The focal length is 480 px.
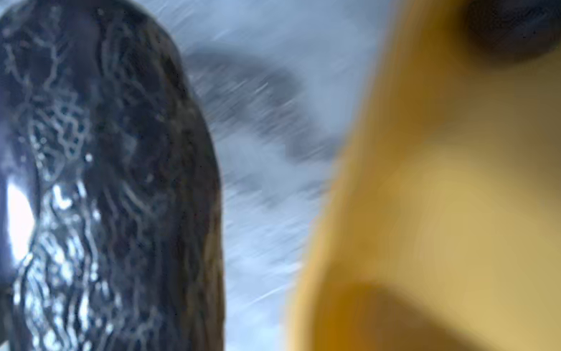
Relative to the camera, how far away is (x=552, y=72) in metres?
0.248

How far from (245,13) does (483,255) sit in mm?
163

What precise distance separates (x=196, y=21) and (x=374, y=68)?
10.6 centimetres

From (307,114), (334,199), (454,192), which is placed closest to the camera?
(334,199)

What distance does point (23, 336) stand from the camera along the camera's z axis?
63 millimetres

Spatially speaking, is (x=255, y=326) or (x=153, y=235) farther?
(x=255, y=326)

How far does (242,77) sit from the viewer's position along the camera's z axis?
28.1 centimetres

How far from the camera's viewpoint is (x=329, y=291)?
0.194 m

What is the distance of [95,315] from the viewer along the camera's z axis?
6.4 centimetres

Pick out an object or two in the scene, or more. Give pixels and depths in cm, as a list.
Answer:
- eggplant (100, 192): 6.3 cm
- yellow bin (501, 291): 23.8 cm

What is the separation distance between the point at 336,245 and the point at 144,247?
0.429 feet

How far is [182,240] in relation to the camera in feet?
0.229

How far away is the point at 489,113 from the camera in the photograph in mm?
250

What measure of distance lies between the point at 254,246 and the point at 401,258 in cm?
6.7

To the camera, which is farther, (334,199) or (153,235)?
(334,199)

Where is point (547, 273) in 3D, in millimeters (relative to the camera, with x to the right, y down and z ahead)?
(99, 35, 236)

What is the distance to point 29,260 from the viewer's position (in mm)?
62

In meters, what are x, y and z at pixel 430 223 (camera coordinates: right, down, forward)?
(0.061, 0.019, 0.248)
